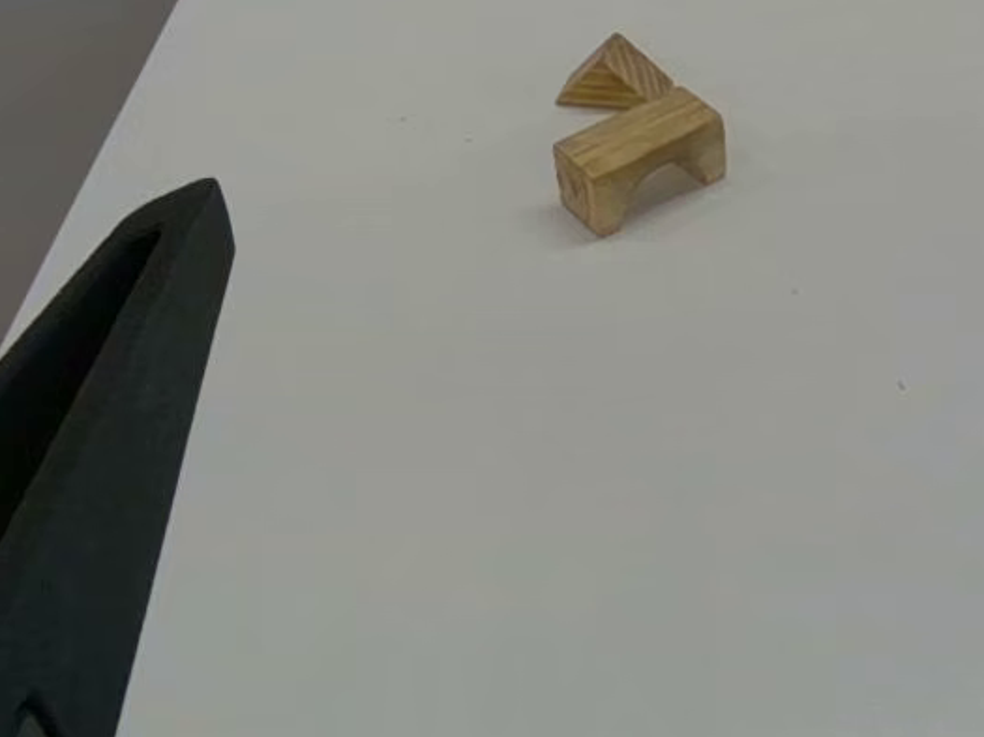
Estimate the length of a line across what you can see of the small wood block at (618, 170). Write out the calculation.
True span ≈ 6.7 cm
Opposite edges: (561, 199), (720, 120)
Apparent span = √((720 − 561)² + (199 − 120)²) = 178 px
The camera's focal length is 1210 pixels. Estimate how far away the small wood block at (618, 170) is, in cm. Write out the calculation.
Distance from the camera = focal length × true span / apparent span = 1210 × 6.7 / 178 = 45.5 cm
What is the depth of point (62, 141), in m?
0.85
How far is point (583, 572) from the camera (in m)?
0.34
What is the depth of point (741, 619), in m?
0.33
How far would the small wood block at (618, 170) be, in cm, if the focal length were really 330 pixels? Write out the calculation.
Distance from the camera = focal length × true span / apparent span = 330 × 6.7 / 178 = 12.4 cm
